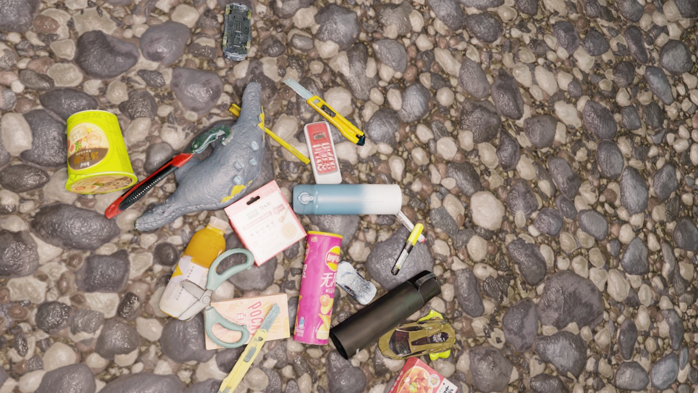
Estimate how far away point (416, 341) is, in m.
1.002
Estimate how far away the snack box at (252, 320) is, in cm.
94.5
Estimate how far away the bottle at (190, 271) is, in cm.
90.8
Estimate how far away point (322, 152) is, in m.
1.024
